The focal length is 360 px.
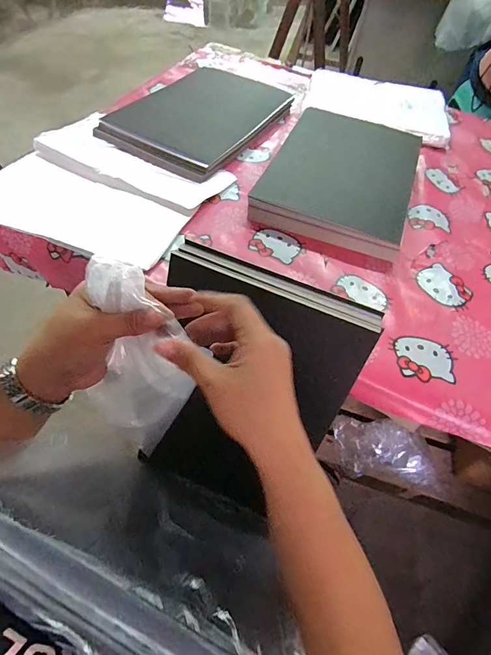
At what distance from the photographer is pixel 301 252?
0.582 meters

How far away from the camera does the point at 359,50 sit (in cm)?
174.5

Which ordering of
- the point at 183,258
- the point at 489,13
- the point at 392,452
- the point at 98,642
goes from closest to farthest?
the point at 98,642 → the point at 183,258 → the point at 392,452 → the point at 489,13

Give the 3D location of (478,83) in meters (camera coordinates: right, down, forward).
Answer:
(0.797, -0.837, 1.243)

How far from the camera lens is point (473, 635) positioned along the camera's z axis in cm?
91.6

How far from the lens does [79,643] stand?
22.0 centimetres

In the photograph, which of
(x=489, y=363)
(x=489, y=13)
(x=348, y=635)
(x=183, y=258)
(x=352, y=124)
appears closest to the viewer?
(x=348, y=635)

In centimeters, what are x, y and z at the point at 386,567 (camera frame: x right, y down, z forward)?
(38.8, 66.0, 99.8)

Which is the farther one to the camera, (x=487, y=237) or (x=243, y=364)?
(x=487, y=237)

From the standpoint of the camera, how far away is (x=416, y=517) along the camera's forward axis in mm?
1003

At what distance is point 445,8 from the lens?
1.374 meters

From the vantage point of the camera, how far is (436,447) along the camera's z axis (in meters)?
1.027

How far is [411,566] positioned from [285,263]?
93.6cm

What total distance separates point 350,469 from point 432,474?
198 mm

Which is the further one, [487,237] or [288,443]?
[487,237]

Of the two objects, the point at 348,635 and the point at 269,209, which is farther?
the point at 269,209

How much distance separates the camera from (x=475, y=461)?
3.100 feet

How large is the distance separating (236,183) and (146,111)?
294 mm

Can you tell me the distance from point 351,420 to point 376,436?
7.0cm

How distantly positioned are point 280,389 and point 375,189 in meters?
0.510

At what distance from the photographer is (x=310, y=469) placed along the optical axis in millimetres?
273

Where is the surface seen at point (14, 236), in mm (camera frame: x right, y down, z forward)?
(-345, -136, 541)

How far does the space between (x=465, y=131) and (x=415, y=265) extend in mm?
527
